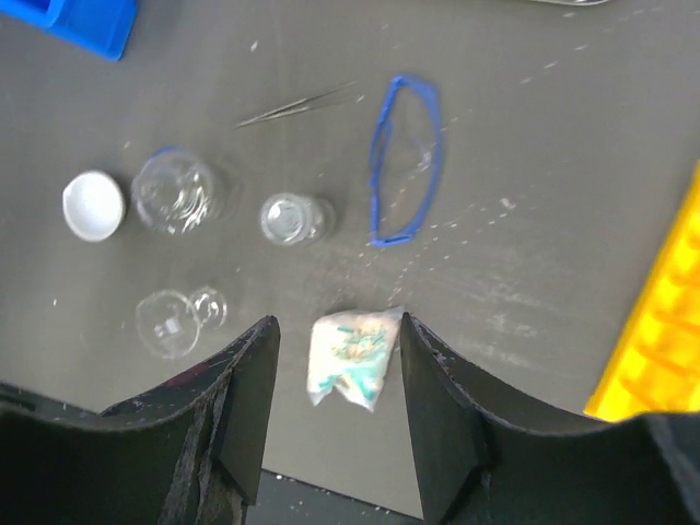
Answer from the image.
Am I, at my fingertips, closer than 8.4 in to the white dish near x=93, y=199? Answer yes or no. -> No
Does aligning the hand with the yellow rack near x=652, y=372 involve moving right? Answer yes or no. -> Yes
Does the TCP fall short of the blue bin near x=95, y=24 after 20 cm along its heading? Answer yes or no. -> Yes
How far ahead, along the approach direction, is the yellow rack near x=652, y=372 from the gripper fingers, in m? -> 0.080 m
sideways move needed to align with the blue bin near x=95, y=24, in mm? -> Left by 221 mm
